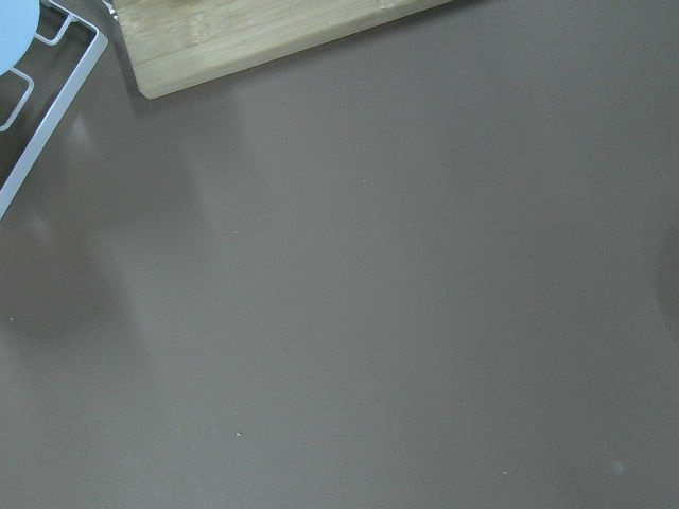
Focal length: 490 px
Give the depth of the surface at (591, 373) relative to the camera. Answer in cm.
34.4 centimeters
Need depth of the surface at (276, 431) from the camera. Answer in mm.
348 millimeters
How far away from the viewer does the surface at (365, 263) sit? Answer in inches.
13.9 inches
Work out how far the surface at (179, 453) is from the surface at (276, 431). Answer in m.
0.071 meters
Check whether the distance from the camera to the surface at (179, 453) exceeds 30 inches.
no
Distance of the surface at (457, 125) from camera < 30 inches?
yes
